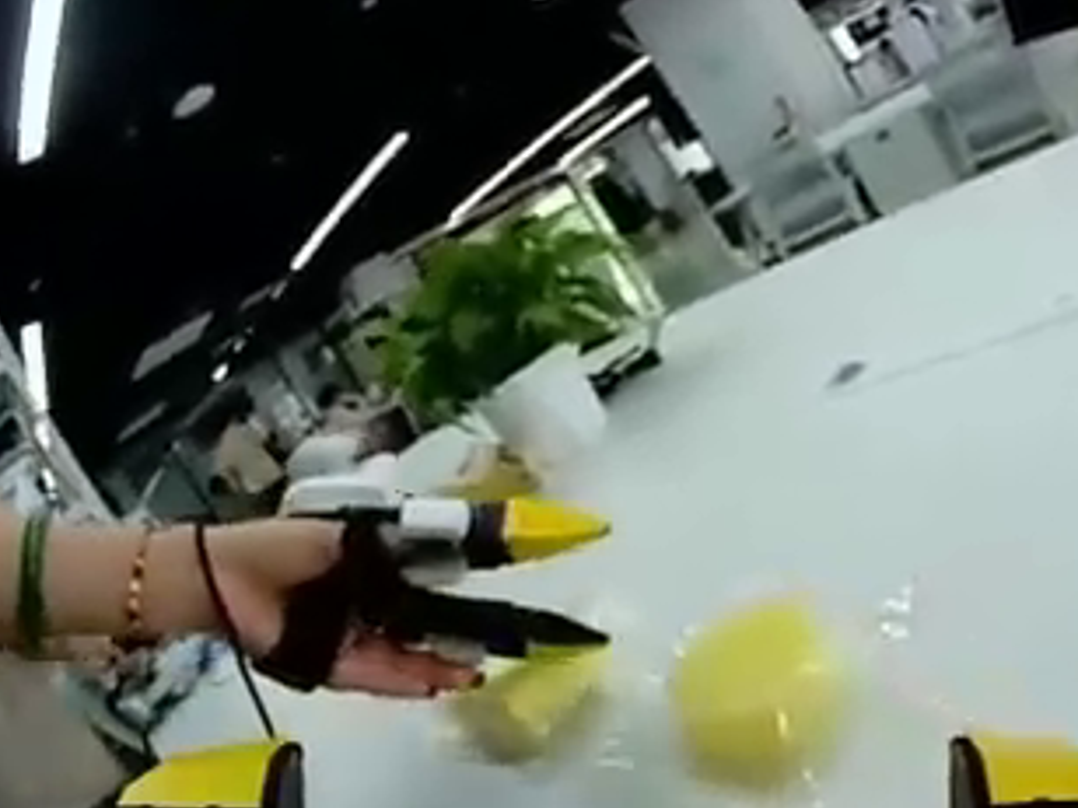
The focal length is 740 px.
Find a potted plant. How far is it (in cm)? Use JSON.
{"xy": [505, 306], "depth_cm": 90.8}
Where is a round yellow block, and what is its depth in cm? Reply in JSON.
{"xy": [764, 683], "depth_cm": 28.8}
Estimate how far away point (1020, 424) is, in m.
0.401
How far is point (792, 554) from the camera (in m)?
0.440
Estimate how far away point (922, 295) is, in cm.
70.2
